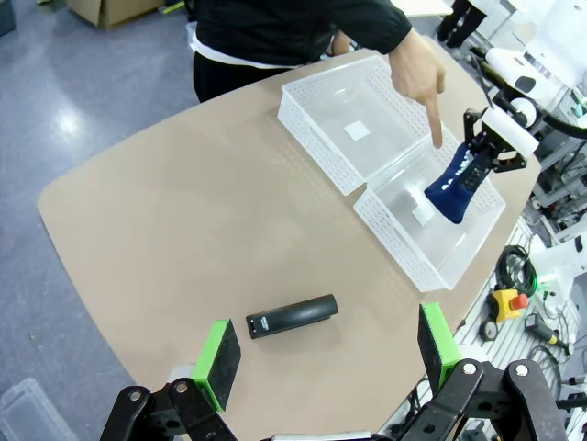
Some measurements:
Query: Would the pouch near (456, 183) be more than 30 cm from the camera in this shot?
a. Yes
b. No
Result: a.
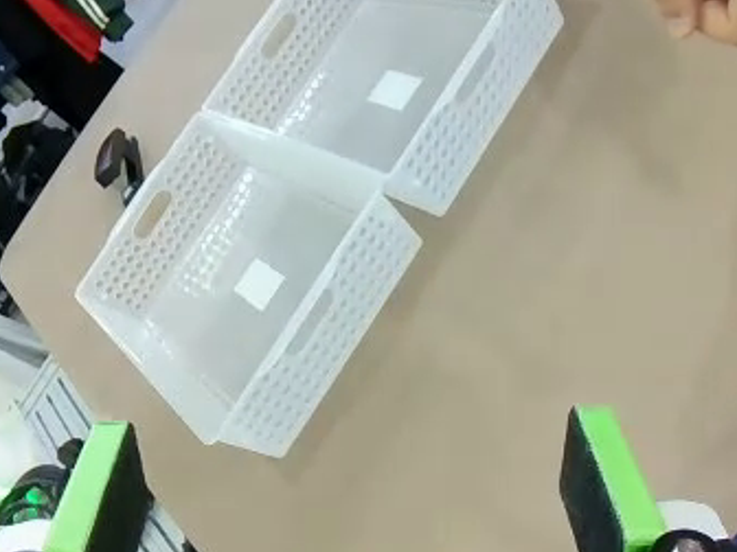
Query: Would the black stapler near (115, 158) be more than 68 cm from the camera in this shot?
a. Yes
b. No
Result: a.
